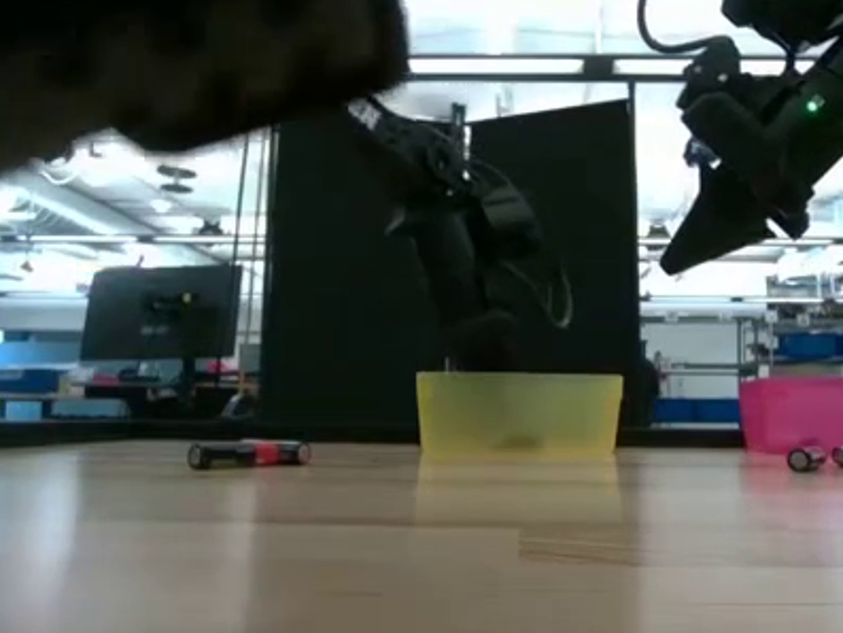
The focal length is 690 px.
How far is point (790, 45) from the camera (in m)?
0.449
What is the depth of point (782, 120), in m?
0.430
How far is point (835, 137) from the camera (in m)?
0.424
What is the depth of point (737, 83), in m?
0.438
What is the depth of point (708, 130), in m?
0.385
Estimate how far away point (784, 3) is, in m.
0.429
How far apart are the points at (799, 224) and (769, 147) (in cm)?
14.8
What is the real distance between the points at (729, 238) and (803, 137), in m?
0.074
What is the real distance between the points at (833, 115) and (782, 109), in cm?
3.0
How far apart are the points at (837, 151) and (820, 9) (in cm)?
8.5
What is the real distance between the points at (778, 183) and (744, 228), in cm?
4.9
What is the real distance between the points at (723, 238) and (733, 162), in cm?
8.2
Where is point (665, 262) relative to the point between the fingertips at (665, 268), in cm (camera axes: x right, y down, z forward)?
-0.1, -0.4, -0.6
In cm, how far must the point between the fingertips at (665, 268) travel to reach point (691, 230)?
3.4
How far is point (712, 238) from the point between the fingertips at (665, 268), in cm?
4.2
